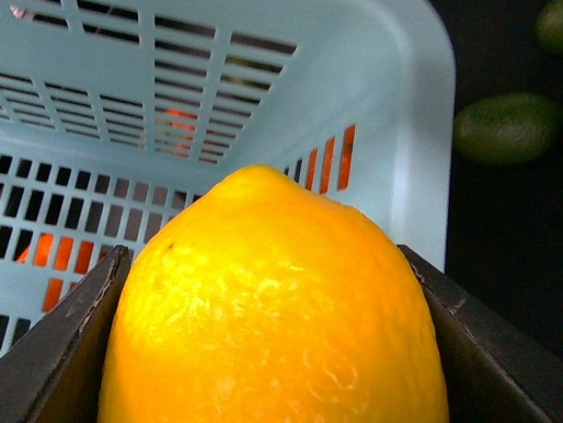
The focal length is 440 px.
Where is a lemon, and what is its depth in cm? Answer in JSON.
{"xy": [271, 307], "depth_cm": 6.6}
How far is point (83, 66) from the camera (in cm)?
20.5
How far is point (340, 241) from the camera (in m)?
0.074
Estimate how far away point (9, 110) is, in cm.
27.2
